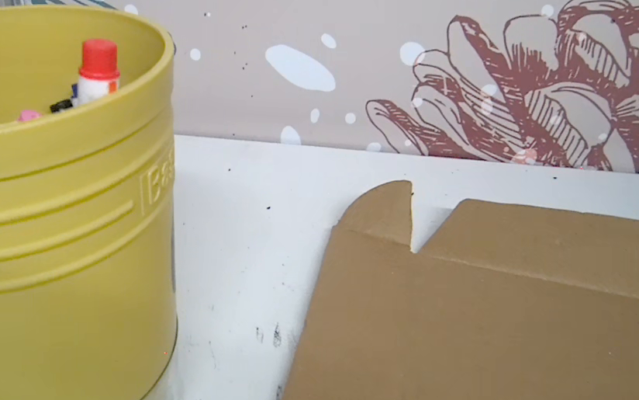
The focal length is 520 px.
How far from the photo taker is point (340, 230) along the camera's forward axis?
0.366 metres

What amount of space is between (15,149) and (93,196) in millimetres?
25

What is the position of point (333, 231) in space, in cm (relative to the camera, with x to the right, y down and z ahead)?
(0.6, 2.0, 36.3)

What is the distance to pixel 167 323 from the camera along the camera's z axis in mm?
187

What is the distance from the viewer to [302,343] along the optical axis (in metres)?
0.279

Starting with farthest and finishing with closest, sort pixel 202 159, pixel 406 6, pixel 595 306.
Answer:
1. pixel 406 6
2. pixel 202 159
3. pixel 595 306

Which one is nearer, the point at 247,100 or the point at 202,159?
the point at 202,159

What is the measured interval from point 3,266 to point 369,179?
33.5 centimetres

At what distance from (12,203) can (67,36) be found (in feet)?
0.338

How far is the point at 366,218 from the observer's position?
1.236ft

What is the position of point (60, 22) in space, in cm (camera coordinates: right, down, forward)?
(-9.9, -6.5, 18.7)

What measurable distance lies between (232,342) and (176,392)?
47 millimetres

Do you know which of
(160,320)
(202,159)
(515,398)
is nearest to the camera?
(160,320)

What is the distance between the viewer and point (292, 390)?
253 mm

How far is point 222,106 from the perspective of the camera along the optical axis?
1.618ft

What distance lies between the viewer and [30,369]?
0.138 m

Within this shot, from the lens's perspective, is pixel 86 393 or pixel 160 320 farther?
pixel 160 320

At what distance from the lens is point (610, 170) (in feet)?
1.717

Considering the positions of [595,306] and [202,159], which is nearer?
[595,306]

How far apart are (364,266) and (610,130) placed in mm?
278

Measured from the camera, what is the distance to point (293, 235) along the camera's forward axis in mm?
357

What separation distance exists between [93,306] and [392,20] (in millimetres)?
384

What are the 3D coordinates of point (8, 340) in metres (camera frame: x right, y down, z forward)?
(-0.086, 0.037, 0.128)
